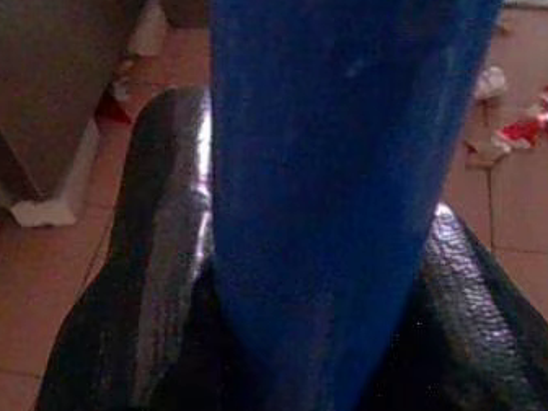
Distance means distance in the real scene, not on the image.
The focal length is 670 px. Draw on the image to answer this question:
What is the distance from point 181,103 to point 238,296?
3.8 cm

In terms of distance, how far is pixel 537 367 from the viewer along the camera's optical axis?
2.45 inches

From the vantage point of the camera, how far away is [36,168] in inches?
35.90

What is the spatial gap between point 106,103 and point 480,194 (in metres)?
0.654

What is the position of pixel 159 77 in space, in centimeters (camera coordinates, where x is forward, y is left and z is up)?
(120.2, 21.3, 23.8)

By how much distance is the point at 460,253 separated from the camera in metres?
0.071

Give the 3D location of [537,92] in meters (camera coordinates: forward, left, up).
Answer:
(1.122, -0.441, 0.192)

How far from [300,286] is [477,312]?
1.9 cm

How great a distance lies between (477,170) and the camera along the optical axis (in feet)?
3.380

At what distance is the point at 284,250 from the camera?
0.056m

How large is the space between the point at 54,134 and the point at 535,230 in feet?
2.304

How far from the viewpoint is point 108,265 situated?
68mm

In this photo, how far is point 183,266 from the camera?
64 mm

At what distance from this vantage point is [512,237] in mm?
956

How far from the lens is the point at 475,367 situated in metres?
0.061

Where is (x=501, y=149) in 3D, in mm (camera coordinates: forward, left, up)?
(1041, -351, 89)

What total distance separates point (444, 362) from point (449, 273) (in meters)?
0.010
